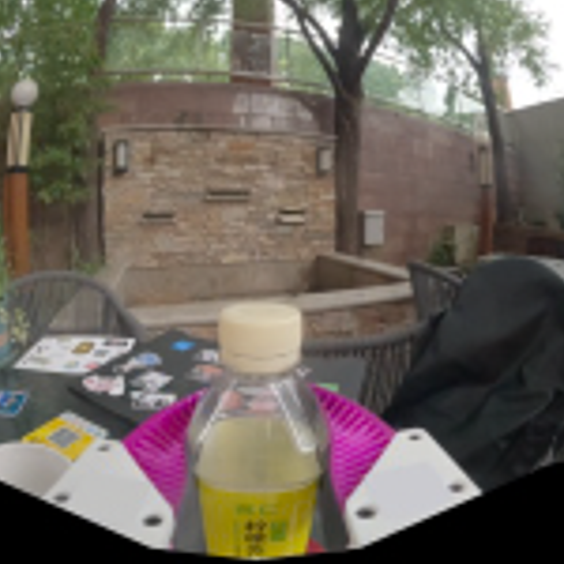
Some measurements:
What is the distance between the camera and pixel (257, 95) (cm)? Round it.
Its depth is about 321 cm.

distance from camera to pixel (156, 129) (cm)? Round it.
It's 291 cm away.

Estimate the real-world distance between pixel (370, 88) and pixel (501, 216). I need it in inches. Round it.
Close to 89 in.

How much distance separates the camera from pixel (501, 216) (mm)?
About 3354 mm.

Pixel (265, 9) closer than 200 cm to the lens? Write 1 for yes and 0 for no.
0

